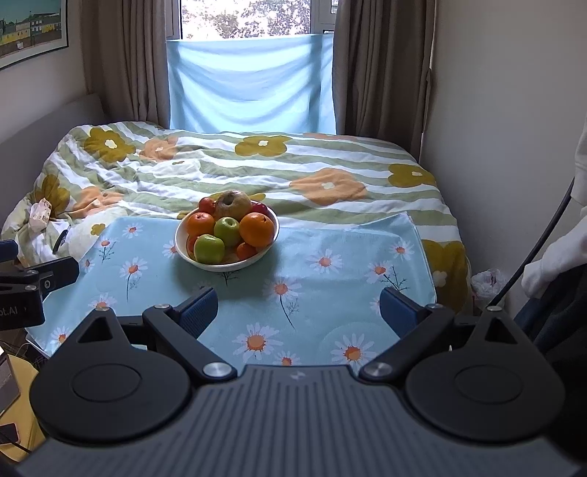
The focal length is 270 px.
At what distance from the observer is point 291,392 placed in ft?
0.16

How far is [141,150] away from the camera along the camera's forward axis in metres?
1.29

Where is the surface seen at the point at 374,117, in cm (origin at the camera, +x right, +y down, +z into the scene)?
(45.9, -63.6, 148.8)

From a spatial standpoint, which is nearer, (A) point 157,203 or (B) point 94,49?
(A) point 157,203

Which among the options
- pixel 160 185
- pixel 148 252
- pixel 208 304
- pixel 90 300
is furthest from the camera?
pixel 160 185

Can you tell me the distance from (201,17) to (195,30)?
9.4 cm

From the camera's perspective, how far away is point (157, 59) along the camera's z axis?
131.8 cm

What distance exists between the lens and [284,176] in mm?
1084

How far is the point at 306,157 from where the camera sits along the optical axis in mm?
1201

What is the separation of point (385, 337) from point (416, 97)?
1.42 m

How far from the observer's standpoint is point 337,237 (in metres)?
0.53

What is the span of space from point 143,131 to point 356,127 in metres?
1.32

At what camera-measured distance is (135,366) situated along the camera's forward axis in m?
0.05

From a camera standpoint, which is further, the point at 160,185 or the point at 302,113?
the point at 302,113

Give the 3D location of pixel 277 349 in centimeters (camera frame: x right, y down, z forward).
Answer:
(-2.5, 16.8, 34.1)

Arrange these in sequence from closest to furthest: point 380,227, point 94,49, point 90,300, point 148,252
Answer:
point 90,300, point 148,252, point 380,227, point 94,49

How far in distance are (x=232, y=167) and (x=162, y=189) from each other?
1.040 ft

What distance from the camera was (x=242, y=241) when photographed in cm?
48.0

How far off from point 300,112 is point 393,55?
2.280 ft

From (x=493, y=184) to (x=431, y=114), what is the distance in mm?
668

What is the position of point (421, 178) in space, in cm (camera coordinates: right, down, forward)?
(52.8, -19.9, 105.9)

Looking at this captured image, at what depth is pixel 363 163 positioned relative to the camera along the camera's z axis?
3.895 feet
